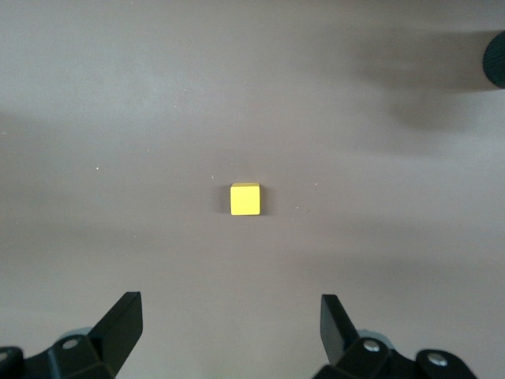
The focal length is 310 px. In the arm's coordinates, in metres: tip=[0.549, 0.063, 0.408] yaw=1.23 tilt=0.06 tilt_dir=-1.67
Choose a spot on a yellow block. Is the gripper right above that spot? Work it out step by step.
Yellow block: pixel (245, 193)
Spot straight below the gripper: (257, 198)
Error right in the picture ≈ -0.022 m
Error up in the picture ≈ 0.008 m
Picture right, in the arm's axes = (cos(yaw), sin(yaw)) = (cos(1.23), sin(1.23)) = (0.334, 0.942)
Picture up, in the arm's axes = (-sin(yaw), cos(yaw)) = (-0.942, 0.334)
Move = error right × picture right + error up × picture up = -0.022 × (0.334, 0.942) + 0.008 × (-0.942, 0.334) = (-0.015, -0.018) m
Target = tip + move = (0.549, 0.063) + (-0.015, -0.018) = (0.534, 0.045) m
Length of the move = √((-0.015)² + (-0.018)²) = 0.023 m
Lined up (within 0.02 m)? 0.023 ≥ 0.02, so no
